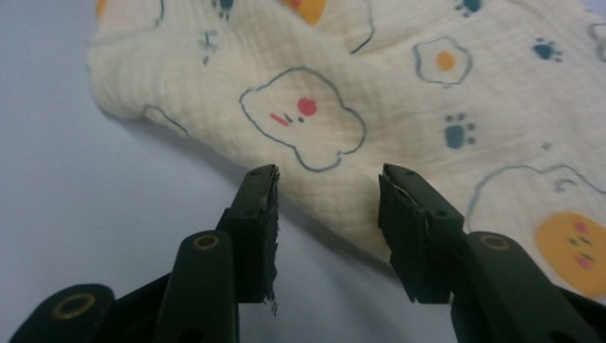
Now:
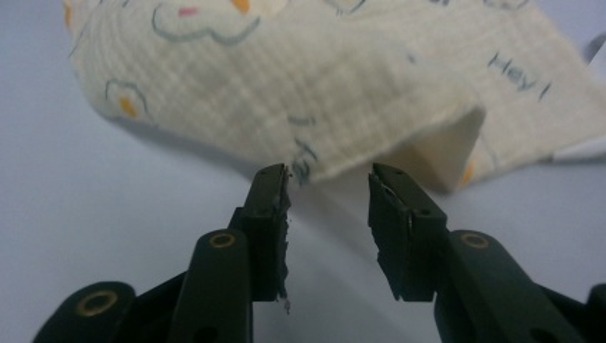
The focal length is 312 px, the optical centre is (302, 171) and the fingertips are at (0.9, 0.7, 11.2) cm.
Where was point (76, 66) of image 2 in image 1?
[94, 62]
